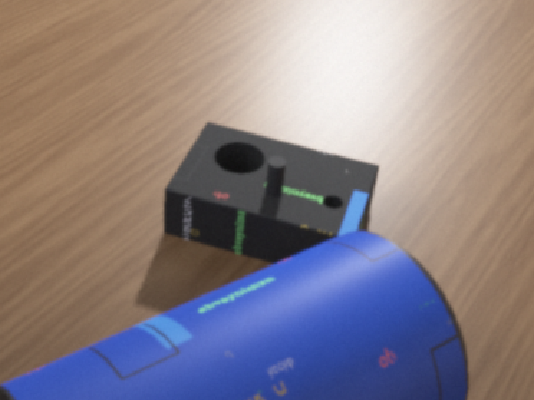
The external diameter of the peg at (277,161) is 0.007 meters.
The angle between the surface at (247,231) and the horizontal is 90°.
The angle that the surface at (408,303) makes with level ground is 22°.
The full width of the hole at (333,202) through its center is 0.008 meters.
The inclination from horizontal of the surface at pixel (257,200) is 1°.
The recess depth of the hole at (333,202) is 0.005 meters.
